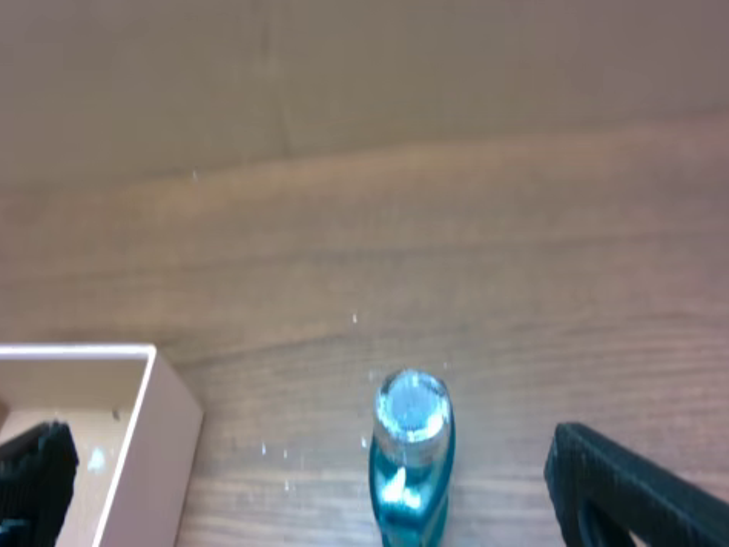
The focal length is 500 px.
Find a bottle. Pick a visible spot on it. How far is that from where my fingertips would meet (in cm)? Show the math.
Where the fingertips would meet: at (303, 451), depth ≈ 9.5 cm
Bottle: at (412, 446), depth ≈ 19.6 cm
Ahead = object depth - fingertip depth = 19.6 - 9.5 = 10.1 cm
Right of the fingertips ≈ 4.3 cm
Down from the fingertips ≈ 3.5 cm
Distance = sqrt(ahead^2 + right^2 + down^2) = sqrt(10.1^2 + 4.3^2 + 3.5^2) = 11.5 cm
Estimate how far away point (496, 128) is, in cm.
55.6
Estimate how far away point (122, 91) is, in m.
0.540
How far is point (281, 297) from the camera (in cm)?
47.0
